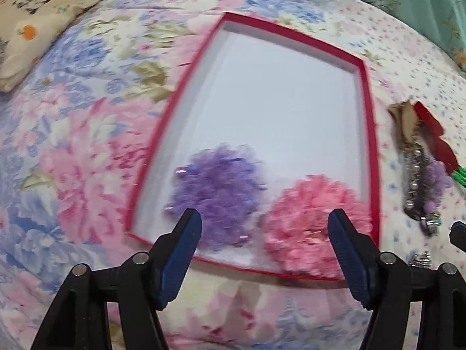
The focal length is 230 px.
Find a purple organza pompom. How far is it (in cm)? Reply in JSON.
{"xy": [222, 184], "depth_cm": 16.7}
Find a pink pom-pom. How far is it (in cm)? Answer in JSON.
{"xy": [294, 226], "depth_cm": 16.1}
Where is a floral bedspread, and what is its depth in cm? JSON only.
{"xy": [75, 146], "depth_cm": 16.5}
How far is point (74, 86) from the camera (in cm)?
18.7
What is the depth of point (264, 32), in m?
0.29
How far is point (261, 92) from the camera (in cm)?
25.1
